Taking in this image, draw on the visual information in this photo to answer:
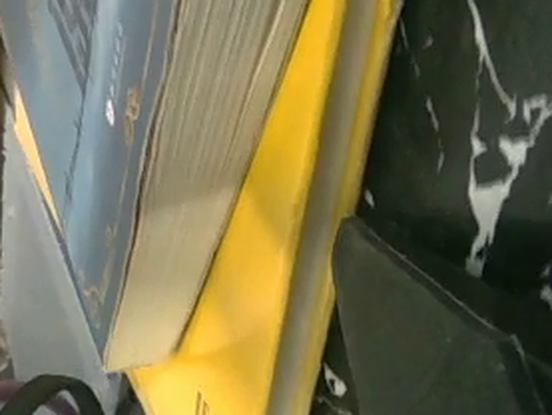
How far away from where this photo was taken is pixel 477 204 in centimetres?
13.1

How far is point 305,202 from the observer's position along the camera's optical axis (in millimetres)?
151

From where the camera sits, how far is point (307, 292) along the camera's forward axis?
16.3 cm

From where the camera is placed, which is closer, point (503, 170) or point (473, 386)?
point (473, 386)

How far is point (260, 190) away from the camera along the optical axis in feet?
0.523

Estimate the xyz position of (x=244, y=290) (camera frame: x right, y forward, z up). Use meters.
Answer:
(-0.007, 0.173, -0.016)

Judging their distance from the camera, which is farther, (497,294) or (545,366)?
(497,294)

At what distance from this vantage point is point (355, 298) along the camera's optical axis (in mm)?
140

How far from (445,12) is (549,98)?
0.073 feet

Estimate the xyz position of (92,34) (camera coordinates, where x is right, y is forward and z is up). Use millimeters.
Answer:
(-38, 171, 35)

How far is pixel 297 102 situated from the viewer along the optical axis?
0.473ft

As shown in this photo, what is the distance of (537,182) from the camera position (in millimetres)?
121

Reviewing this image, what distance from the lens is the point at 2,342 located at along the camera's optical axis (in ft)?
1.821

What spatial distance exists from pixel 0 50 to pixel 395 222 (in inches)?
13.31

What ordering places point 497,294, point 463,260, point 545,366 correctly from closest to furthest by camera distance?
point 545,366
point 497,294
point 463,260

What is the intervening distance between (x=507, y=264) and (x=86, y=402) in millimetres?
162

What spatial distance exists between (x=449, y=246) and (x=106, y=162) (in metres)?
0.071
